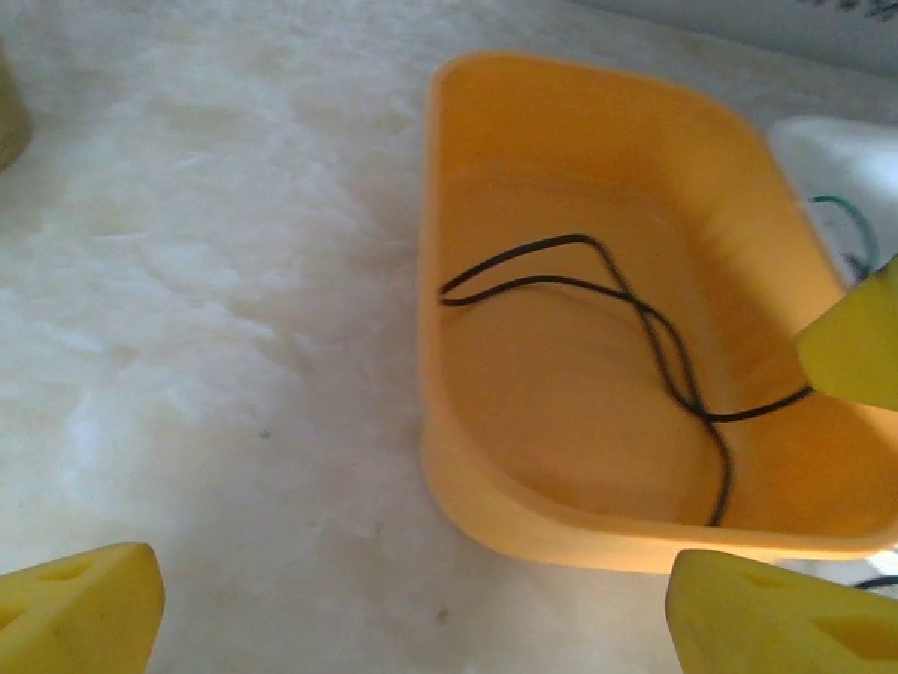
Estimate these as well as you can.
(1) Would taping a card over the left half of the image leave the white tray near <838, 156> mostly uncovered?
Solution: yes
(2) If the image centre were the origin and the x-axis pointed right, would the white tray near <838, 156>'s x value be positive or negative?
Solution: positive
